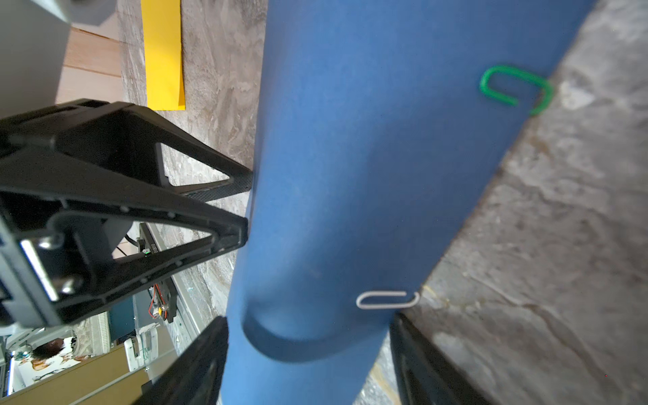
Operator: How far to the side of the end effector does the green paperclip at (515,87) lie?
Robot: Estimate: 5.4 cm right.
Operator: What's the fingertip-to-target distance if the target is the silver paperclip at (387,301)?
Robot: About 3.3 cm from the silver paperclip at (387,301).
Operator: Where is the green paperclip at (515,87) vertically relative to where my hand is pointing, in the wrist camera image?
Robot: A correction of 8.6 cm up.
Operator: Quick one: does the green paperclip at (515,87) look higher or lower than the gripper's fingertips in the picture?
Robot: The green paperclip at (515,87) is higher in the picture.
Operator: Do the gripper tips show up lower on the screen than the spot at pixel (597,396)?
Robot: No.
